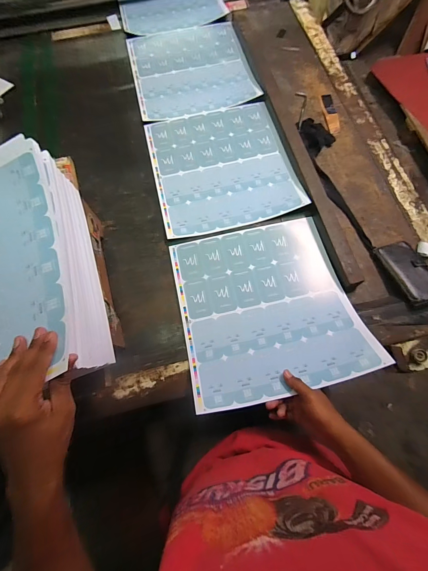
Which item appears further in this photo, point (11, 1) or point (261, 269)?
point (11, 1)

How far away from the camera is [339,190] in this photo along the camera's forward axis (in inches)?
29.04

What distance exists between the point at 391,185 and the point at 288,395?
2.006 feet

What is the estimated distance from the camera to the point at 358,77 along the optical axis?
2080 mm

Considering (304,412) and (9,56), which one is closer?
(304,412)

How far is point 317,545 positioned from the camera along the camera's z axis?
256 mm

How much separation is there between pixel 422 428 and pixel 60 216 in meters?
1.584

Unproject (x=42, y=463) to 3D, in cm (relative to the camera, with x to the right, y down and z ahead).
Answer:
(-17.9, 18.6, 29.9)

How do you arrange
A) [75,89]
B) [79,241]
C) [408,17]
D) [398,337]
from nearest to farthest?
1. [79,241]
2. [398,337]
3. [75,89]
4. [408,17]

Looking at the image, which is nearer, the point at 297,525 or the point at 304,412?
the point at 297,525

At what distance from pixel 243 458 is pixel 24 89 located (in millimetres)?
1148

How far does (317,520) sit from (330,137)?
0.822 m

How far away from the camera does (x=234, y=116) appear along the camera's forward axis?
2.741 feet

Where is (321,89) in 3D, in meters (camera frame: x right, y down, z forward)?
(0.326, -0.591, 0.866)

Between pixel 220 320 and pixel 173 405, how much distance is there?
0.222 meters

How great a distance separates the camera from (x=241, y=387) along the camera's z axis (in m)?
0.534

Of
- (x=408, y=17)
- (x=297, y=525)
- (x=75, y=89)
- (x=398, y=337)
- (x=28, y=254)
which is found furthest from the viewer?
(x=408, y=17)

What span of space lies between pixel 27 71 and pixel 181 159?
605mm

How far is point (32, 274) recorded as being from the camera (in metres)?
0.381

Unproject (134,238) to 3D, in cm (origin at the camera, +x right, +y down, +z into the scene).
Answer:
(-19.7, -11.7, 71.2)

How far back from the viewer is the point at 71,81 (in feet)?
2.899

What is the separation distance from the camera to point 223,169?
2.521 feet

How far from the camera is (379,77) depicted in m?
1.992
